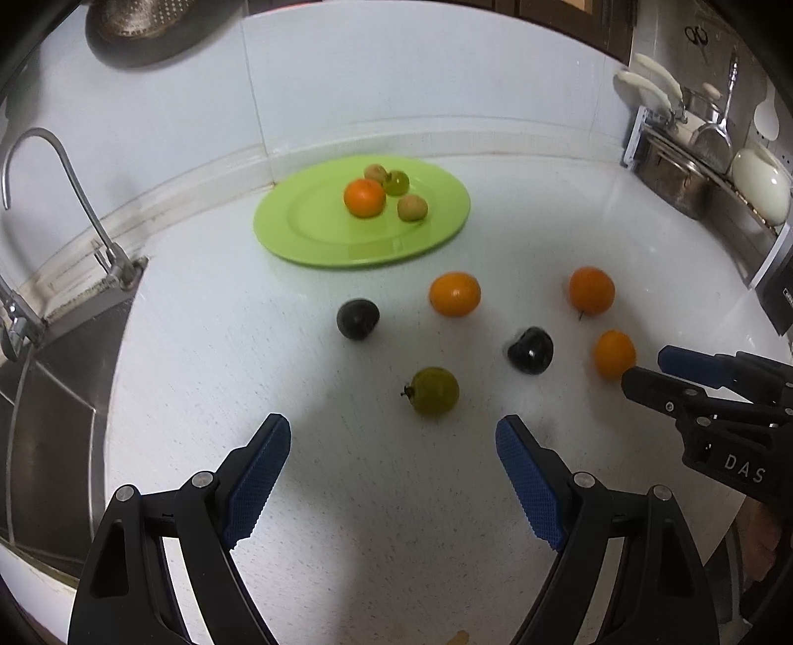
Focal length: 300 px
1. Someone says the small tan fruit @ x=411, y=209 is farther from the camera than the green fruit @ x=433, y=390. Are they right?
Yes.
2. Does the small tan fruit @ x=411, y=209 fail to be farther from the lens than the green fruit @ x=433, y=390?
No.
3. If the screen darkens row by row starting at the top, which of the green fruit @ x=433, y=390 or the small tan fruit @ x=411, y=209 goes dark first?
The small tan fruit.
